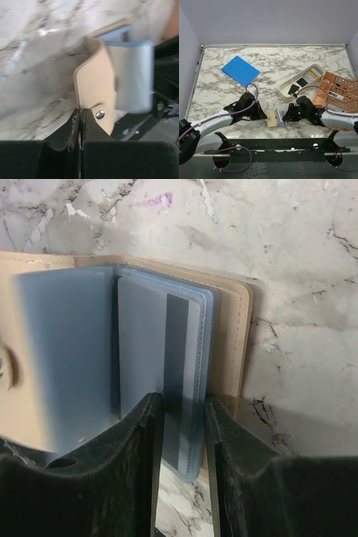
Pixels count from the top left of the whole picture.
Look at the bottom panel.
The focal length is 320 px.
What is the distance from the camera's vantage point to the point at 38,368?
0.151 metres

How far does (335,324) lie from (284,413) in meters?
0.042

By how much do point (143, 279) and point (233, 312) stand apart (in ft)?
0.145

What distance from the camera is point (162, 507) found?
0.669 ft

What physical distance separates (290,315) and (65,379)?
0.353ft

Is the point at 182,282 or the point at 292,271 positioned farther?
the point at 182,282

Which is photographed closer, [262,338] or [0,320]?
[262,338]

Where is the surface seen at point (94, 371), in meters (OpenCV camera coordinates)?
(-0.043, 0.007, 0.169)

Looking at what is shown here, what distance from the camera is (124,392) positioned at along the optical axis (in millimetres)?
178

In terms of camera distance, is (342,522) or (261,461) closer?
(342,522)

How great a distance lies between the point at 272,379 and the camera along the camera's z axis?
131mm

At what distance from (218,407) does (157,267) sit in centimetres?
7.2

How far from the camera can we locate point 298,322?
117mm

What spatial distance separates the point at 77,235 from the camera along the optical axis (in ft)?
0.600

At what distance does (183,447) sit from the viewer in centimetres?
15.5

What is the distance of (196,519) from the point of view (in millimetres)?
186

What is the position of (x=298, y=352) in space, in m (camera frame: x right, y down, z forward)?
(0.045, -0.002, 0.120)

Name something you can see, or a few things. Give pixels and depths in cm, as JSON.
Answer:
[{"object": "grey striped card", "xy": [155, 351], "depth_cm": 15.0}]
